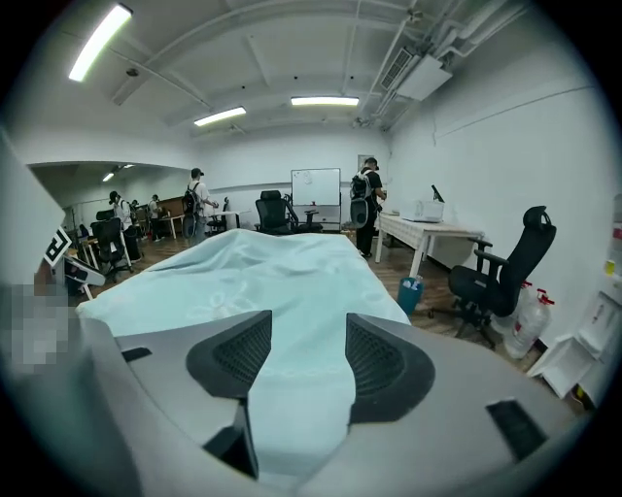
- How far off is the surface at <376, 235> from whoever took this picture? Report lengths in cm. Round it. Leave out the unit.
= 363
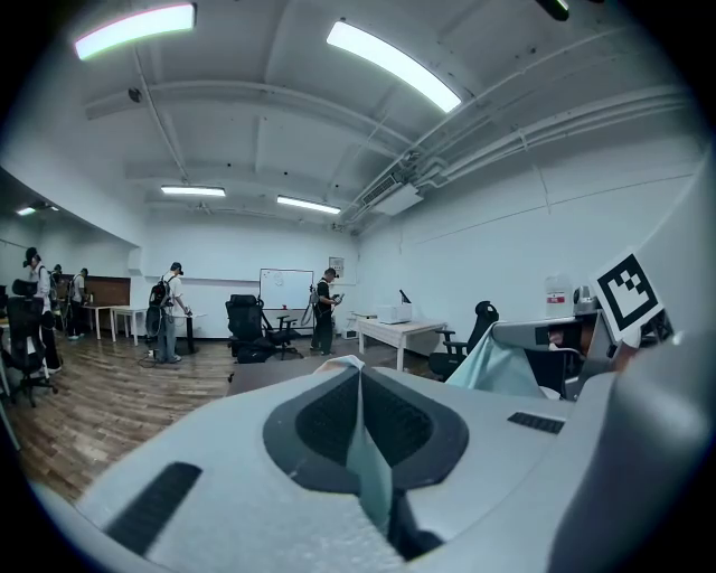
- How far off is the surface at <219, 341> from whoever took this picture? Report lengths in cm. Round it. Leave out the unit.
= 309
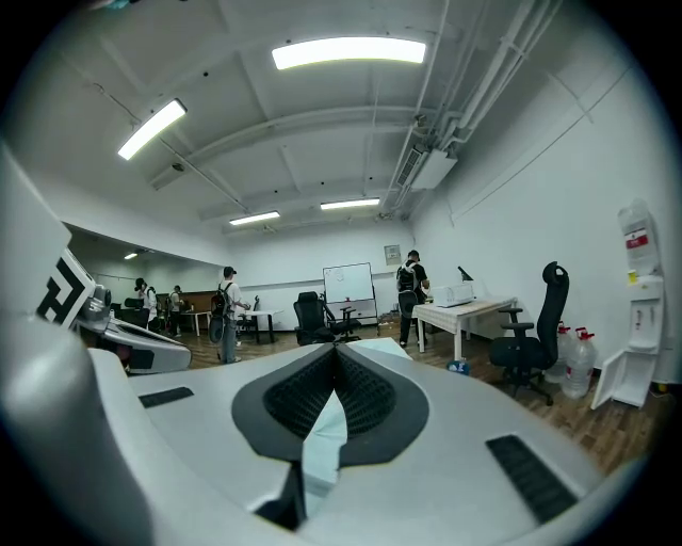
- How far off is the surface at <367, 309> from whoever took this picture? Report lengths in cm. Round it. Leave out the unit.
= 397
